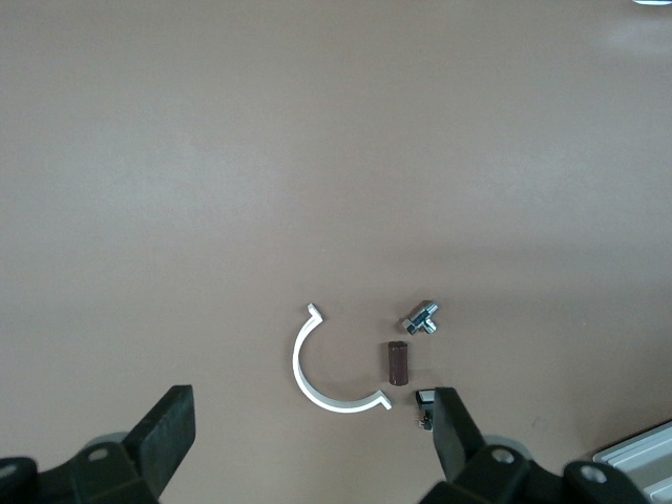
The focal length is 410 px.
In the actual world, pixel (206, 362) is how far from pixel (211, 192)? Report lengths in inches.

10.1 in

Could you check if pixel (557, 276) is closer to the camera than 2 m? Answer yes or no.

Yes

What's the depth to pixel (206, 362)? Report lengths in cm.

61.8 cm

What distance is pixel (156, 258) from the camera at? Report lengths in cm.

59.7 cm

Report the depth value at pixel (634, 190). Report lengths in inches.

24.4 in

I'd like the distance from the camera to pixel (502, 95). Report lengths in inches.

23.4 in

